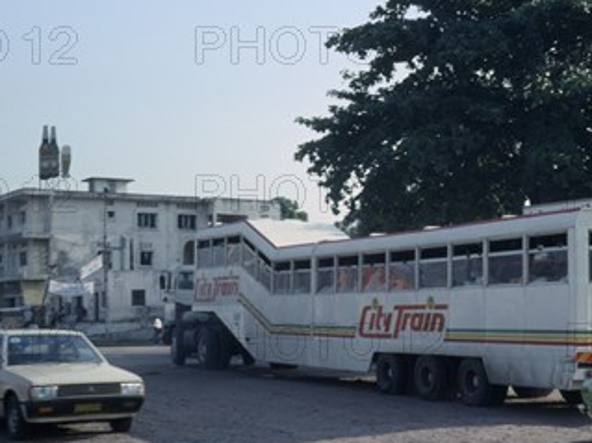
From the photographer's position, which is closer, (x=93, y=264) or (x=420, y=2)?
(x=420, y=2)

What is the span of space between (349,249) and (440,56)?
335 inches

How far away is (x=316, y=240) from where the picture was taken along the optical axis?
92.0ft

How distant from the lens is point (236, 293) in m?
29.5

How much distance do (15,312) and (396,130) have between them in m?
43.4

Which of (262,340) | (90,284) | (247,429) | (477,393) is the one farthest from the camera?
(90,284)

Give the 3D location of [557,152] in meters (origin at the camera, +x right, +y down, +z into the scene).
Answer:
(6.83, -1.80, 28.12)

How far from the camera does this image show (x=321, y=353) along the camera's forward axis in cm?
2507

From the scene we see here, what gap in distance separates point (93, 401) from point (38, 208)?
65557 mm

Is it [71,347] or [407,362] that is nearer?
[71,347]

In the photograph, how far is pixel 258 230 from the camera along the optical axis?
94.2 feet

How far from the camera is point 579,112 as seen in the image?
29429 mm

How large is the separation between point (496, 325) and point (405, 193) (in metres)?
12.1

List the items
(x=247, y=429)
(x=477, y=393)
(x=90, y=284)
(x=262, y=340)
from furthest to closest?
(x=90, y=284)
(x=262, y=340)
(x=477, y=393)
(x=247, y=429)

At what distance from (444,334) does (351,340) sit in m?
3.54

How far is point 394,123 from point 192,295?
8.05m

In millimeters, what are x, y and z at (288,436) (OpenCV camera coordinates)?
(-104, 3039, 15365)

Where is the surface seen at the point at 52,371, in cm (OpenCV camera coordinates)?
(-347, 216, 1586)

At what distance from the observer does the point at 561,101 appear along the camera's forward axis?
1152 inches

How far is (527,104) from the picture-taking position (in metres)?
30.0

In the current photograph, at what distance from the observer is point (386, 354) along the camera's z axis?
22.4 metres

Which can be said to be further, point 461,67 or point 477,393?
point 461,67

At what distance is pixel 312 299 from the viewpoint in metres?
25.5
